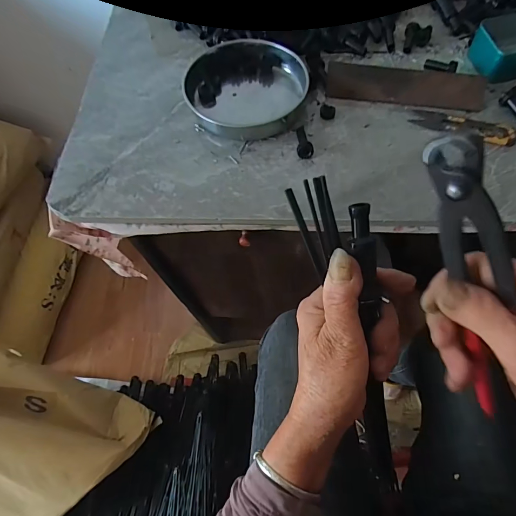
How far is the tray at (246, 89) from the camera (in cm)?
41.5
